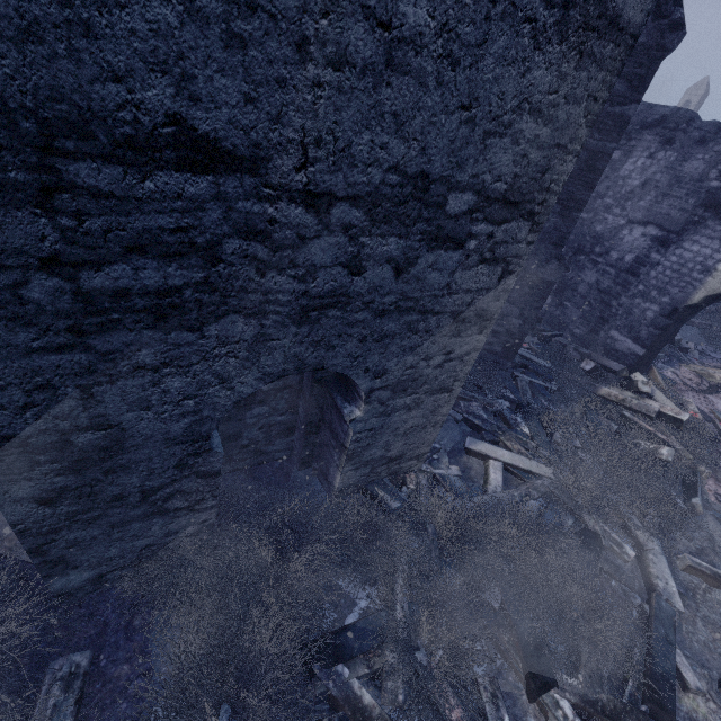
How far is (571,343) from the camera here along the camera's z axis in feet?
25.0

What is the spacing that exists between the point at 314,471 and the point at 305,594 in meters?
1.35

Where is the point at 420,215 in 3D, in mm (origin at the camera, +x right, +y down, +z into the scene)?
(349, -839, 2090)

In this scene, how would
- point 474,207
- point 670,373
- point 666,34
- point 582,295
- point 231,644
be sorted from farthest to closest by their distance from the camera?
point 670,373
point 582,295
point 666,34
point 231,644
point 474,207

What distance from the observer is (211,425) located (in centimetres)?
231

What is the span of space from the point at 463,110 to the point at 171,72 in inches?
52.6

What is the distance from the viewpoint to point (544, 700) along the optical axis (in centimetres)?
277

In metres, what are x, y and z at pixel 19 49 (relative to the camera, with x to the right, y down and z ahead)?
(-0.99, -0.91, 1.05)

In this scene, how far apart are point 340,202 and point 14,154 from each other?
1214 millimetres

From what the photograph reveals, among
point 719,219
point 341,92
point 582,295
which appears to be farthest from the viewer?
point 582,295

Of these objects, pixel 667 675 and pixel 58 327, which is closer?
pixel 58 327

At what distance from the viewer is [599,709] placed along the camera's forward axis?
2.67 metres

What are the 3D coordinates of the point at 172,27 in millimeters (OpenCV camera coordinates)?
(-608, -1079, 1168)

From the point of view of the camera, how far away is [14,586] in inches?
103

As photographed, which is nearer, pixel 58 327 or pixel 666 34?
pixel 58 327

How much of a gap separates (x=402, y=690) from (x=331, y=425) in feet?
6.75

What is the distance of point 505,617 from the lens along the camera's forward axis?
3.19 meters

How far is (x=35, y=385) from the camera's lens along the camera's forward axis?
1645 millimetres

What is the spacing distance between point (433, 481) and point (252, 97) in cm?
374

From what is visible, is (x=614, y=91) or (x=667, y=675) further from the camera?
(x=614, y=91)

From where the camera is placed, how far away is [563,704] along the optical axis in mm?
2777

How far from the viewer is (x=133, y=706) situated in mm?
2195

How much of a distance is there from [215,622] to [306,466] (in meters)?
1.65
